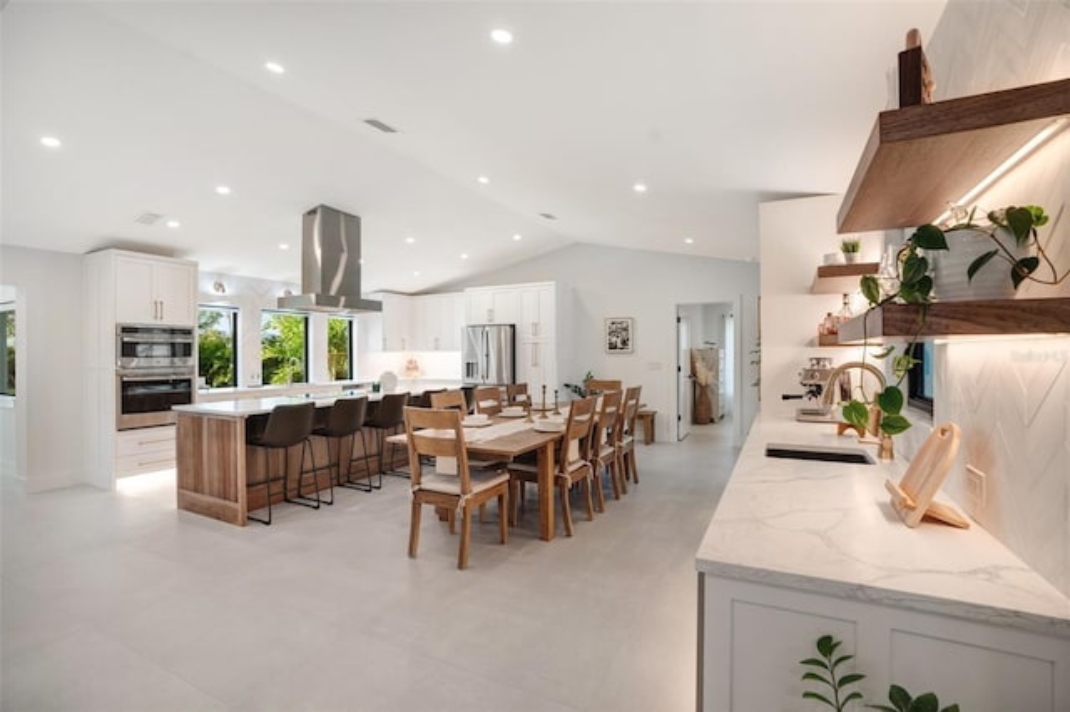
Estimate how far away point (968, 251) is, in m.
0.988
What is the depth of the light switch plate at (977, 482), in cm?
125.4
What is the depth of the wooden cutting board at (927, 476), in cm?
124.2
